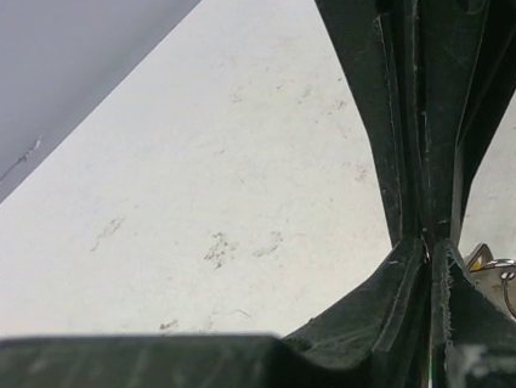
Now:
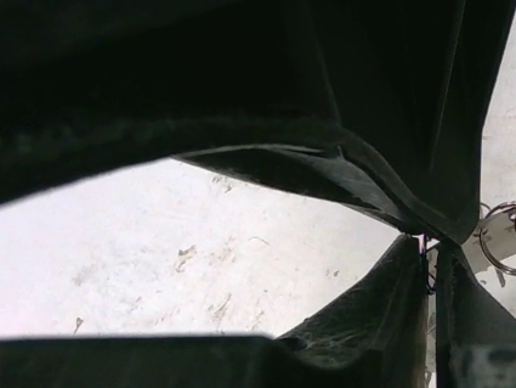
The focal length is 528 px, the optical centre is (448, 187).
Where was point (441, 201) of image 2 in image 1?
moved
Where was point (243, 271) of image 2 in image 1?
hidden
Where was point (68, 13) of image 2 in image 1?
moved
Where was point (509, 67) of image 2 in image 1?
[491, 155]
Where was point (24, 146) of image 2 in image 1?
moved
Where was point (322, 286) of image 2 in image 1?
hidden
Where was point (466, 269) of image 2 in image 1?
on the gripper
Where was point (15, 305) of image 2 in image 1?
out of view
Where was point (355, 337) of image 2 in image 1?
on the gripper
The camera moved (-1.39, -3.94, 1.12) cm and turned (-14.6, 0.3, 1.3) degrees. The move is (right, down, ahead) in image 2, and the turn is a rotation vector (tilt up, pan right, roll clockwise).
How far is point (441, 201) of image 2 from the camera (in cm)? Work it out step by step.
In image 1: it moved, so can't triangulate
Depth by eye ≈ 11.2 cm
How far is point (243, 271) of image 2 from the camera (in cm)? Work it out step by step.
In image 1: hidden, so can't triangulate
Depth by eye ≈ 35.6 cm
